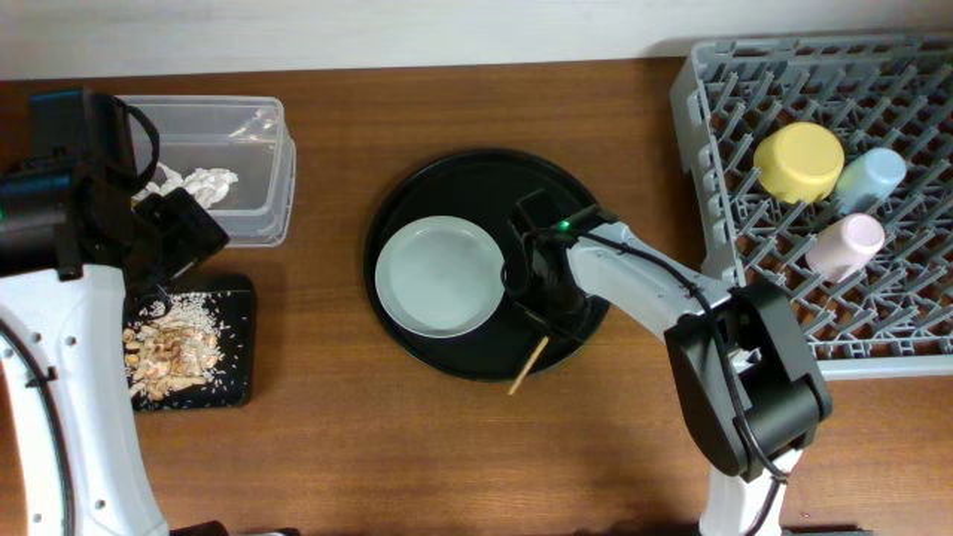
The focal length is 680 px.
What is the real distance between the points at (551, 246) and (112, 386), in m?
0.421
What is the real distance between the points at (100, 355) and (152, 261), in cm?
13.8
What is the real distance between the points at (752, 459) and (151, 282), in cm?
48.2
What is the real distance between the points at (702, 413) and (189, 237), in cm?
43.6
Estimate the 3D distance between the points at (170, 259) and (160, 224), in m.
0.032
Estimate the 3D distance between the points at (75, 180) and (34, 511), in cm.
18.5
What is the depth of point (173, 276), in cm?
56.5
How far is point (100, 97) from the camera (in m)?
0.476
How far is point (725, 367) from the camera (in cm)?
48.6
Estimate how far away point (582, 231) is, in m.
0.665
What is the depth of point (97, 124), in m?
0.470
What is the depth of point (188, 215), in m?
0.596
